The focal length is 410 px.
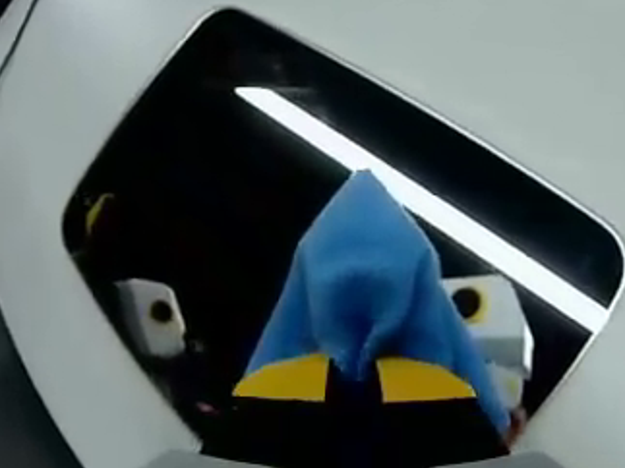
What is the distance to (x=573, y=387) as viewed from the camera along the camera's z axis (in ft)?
0.368

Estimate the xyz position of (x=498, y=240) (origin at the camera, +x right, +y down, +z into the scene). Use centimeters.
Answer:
(6.1, 0.4, 12.6)

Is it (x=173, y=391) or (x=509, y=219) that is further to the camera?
(x=173, y=391)

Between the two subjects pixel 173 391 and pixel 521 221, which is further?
pixel 173 391

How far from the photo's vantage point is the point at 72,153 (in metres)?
0.221

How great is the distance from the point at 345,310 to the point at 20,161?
277 millimetres

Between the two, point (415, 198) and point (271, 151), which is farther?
point (271, 151)

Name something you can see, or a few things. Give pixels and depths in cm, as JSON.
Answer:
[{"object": "cleaning cloth", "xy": [362, 273], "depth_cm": 10.8}]

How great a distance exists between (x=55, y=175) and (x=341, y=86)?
0.632 feet

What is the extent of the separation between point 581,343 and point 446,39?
0.423 ft

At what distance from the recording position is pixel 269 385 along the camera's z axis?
9.1cm

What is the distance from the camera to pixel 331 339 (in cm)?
10.8

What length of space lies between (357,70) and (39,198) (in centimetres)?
21.8

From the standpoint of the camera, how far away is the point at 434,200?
137mm

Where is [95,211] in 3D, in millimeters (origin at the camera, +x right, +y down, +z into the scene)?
(-116, -8, 197)

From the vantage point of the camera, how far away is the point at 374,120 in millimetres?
150

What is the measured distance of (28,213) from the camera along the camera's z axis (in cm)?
23.0

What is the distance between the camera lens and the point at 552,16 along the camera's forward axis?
5.25 inches
